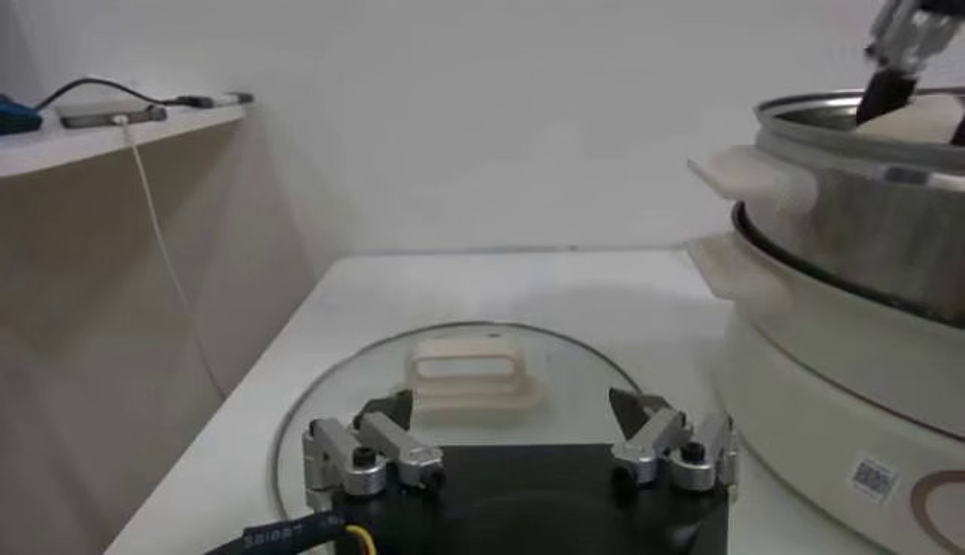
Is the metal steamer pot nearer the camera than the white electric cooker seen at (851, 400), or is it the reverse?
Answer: The metal steamer pot
